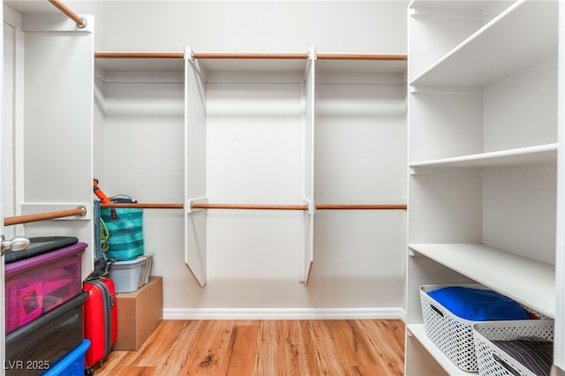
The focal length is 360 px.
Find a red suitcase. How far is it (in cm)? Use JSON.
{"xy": [100, 319], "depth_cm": 209.6}
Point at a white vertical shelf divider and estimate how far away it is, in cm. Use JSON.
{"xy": [57, 125], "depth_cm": 201.6}
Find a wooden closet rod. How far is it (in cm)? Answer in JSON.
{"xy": [240, 55], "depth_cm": 230.5}
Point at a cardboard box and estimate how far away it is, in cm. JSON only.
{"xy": [139, 314], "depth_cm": 233.0}
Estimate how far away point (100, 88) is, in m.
2.62
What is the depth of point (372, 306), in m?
2.77
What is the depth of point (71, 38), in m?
2.01
